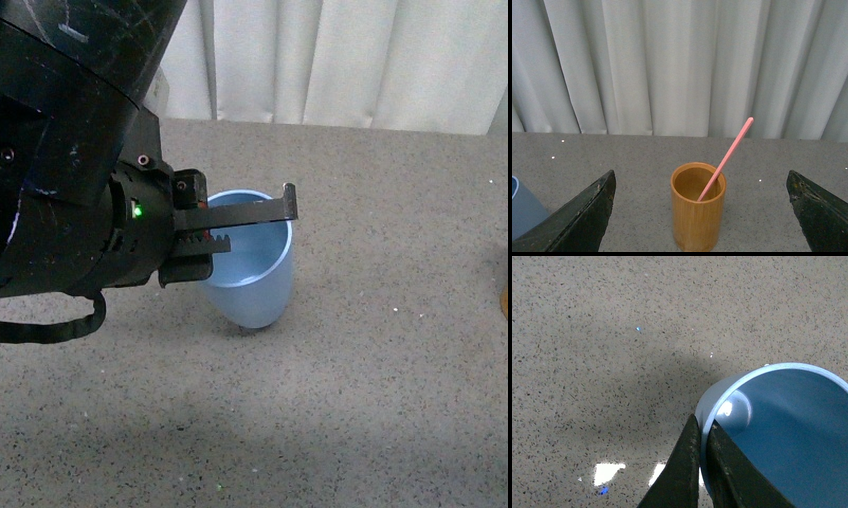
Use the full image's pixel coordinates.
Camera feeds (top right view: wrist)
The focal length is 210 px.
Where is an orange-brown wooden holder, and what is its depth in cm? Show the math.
Position in the image: (697, 213)
Edge pixels: (672, 206), (722, 206)
Apparent size = 722 - 672 = 50 px
Real size ≈ 7.2 cm
Depth = focal length * real size / apparent size = 210 * 7.2 / 50 = 30.2 cm
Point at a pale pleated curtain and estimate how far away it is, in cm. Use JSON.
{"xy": [670, 63], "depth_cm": 53.9}
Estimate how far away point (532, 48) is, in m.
0.513
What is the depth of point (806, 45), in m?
0.520
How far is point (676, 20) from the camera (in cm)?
48.0
